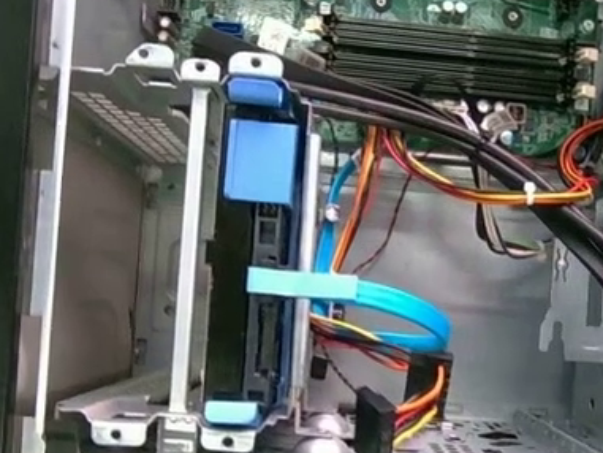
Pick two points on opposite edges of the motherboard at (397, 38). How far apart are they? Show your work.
Real size: about 24.0 cm
Edge pixels: (165, 38), (597, 38)
Size in the image = 597 - 165 = 432 px
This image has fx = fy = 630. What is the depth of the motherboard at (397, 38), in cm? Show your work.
Distance from the camera = focal length * real size / size in the image = 630 * 24.0 / 432 = 35.0 cm
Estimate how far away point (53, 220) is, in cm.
19.0
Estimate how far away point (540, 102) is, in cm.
35.1
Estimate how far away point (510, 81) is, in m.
0.347
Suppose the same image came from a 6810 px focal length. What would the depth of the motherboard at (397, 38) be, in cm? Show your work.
Distance from the camera = focal length * real size / size in the image = 6810 * 24.0 / 432 = 378.3 cm
